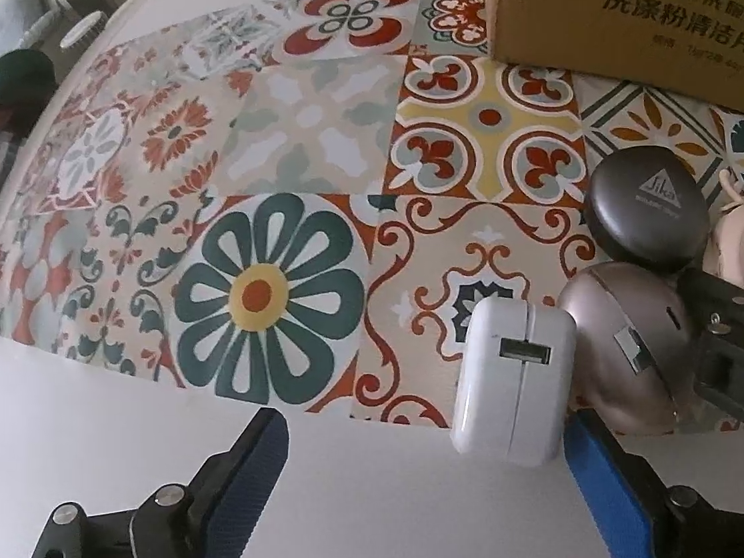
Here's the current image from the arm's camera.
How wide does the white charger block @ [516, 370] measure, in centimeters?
2.8 centimeters
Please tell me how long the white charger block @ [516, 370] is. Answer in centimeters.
4.1 centimeters
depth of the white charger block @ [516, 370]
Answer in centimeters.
9.9 centimeters
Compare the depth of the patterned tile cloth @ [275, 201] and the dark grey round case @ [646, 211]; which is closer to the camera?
The dark grey round case
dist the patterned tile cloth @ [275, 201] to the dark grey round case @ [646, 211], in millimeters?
153 millimeters
